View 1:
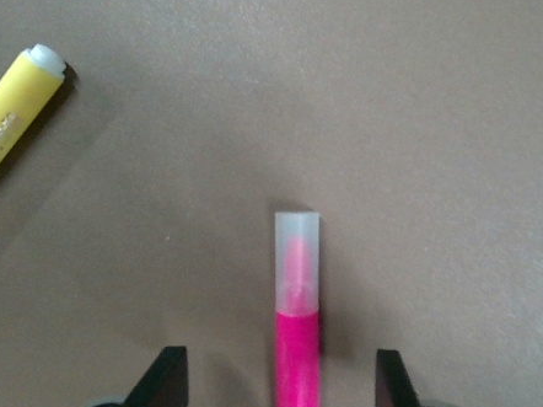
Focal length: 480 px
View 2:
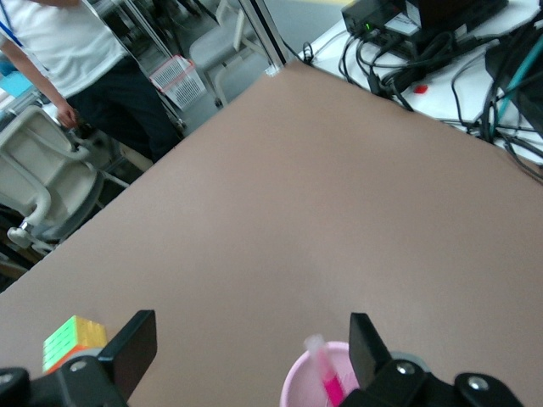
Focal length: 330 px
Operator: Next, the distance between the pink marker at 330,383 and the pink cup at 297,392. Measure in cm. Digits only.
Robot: 3.2
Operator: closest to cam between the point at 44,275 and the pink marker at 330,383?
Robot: pink marker at 330,383
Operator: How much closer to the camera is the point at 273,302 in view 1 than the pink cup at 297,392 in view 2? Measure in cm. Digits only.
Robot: 11.0
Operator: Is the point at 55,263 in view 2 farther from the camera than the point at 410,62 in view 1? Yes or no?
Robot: Yes.
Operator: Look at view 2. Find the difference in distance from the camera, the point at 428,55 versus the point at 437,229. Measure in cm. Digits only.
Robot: 15.4
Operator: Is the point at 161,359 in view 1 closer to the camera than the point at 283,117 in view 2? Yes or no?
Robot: Yes.
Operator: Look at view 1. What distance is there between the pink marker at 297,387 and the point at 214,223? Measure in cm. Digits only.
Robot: 6.4
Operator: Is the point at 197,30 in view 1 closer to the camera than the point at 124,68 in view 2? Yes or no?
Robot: Yes.
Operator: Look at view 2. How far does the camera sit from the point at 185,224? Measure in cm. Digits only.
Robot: 60.8
